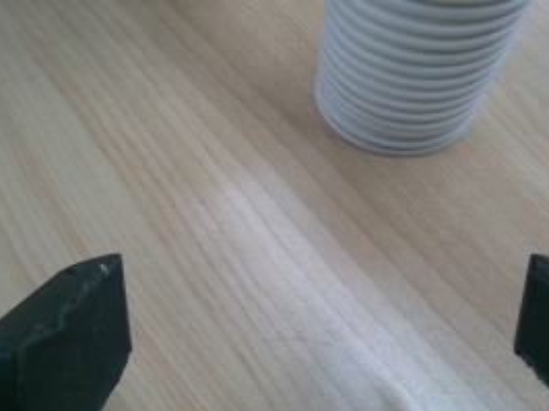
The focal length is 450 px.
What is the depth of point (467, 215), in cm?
17.8
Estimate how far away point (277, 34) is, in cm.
23.0
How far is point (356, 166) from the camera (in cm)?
18.9
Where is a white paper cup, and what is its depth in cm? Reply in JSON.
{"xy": [411, 52], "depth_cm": 14.8}
